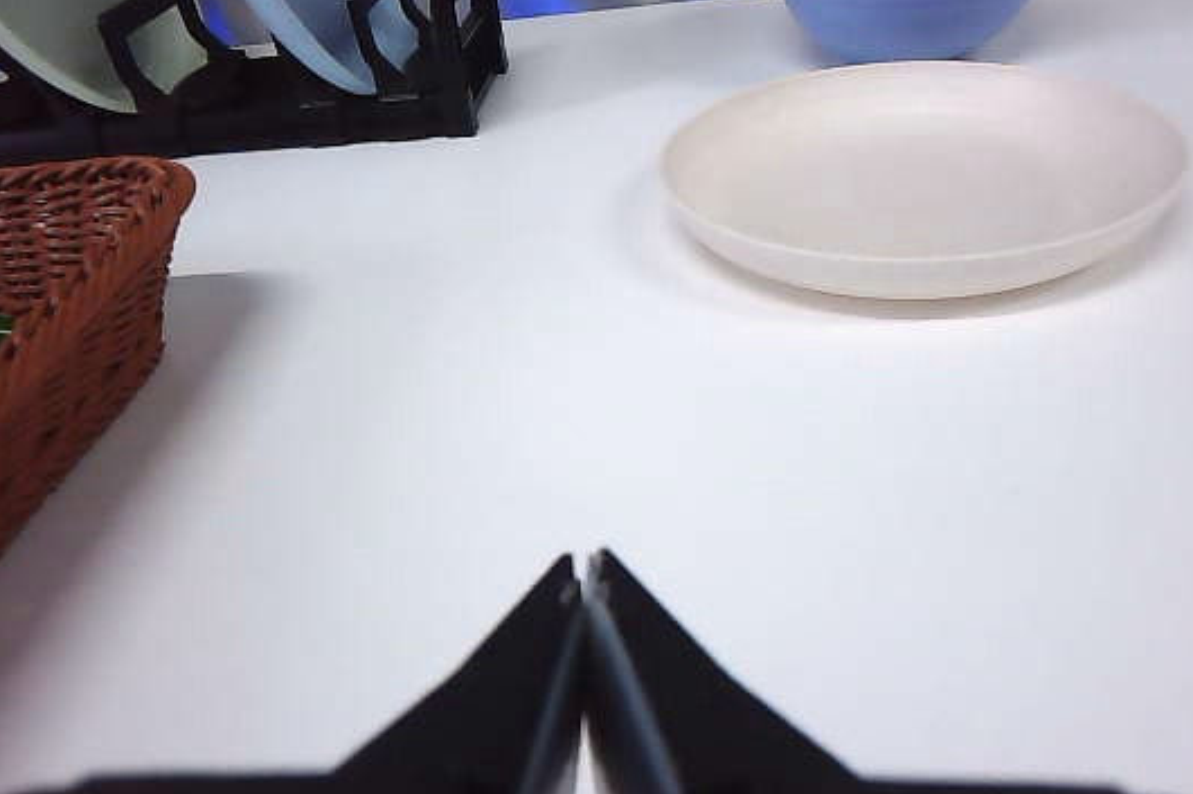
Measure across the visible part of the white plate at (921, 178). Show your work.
Physical size ≈ 19.3 cm
Edges: (667, 181), (1182, 181)
Size in pixels = 1182 - 667 = 515 px
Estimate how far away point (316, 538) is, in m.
0.305
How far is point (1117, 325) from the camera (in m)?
0.347
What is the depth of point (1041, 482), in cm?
28.7
